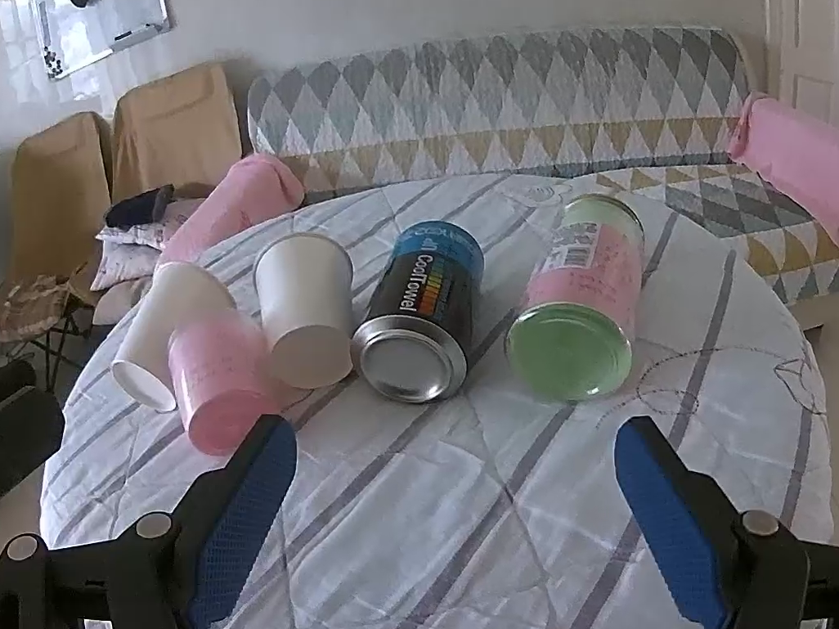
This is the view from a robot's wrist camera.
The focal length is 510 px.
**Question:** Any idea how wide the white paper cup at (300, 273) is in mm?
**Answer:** 56 mm

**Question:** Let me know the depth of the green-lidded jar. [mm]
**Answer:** 239 mm

